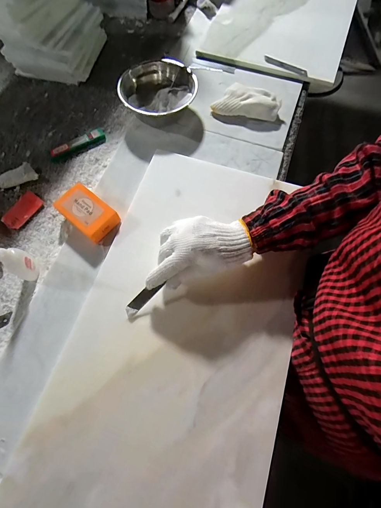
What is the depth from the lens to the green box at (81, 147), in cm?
52.1
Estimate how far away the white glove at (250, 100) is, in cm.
52.5
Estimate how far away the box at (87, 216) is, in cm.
44.3
